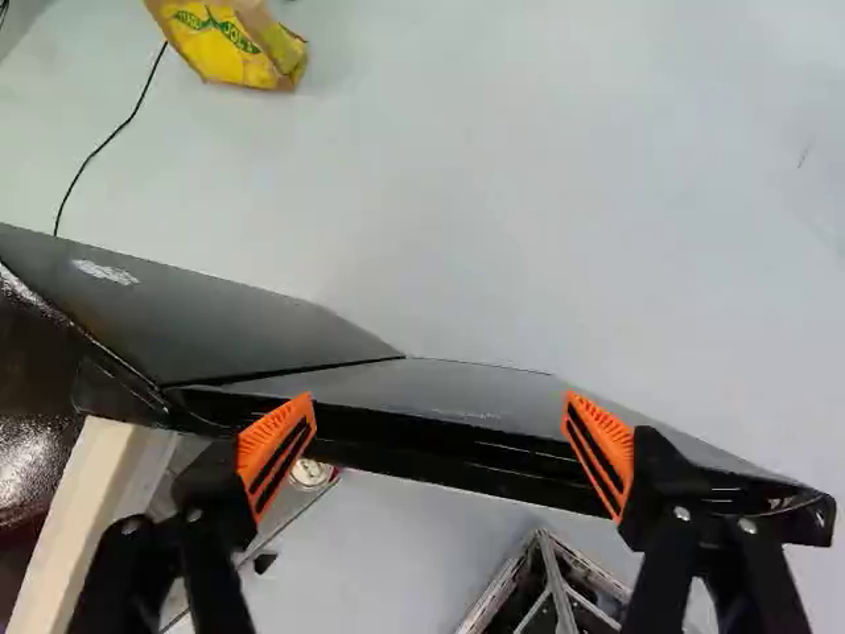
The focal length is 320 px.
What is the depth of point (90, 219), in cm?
130.2
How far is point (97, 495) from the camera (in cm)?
26.1
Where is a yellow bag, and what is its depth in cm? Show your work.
Location: (230, 40)
Edge pixels: (173, 44), (305, 44)
Apparent size = 305 - 173 = 132 px
True size ≈ 47.3 cm
Depth = focal length * true size / apparent size = 320 * 47.3 / 132 = 114.7 cm
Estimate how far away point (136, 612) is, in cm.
8.5
